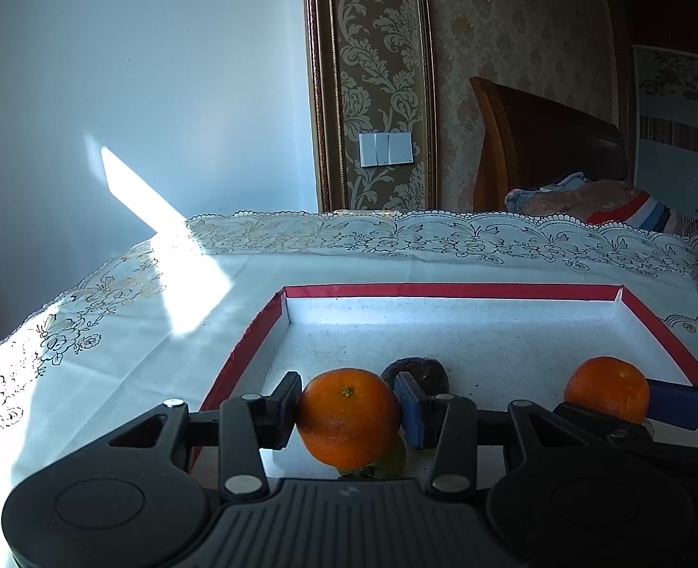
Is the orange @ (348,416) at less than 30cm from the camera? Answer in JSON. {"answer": true}
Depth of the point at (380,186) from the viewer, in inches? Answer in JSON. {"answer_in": 37.0}
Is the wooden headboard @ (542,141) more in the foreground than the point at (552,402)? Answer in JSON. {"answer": false}
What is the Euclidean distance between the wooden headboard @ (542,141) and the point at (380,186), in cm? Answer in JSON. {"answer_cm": 80.3}
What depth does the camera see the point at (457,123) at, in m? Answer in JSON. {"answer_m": 1.078}
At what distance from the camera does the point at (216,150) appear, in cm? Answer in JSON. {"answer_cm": 74.5}
